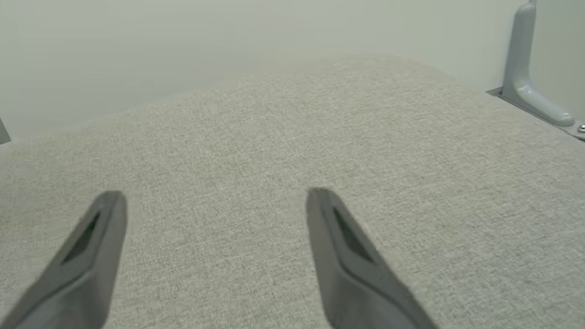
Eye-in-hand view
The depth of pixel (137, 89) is 28 in.
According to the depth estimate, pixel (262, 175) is 12 in from the camera.
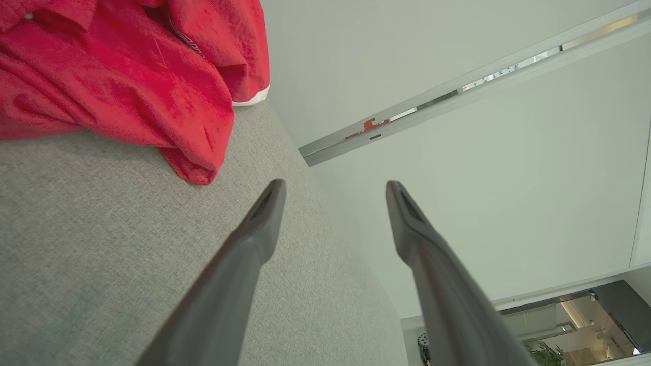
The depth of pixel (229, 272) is 3 in.
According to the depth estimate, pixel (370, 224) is 36 in from the camera.
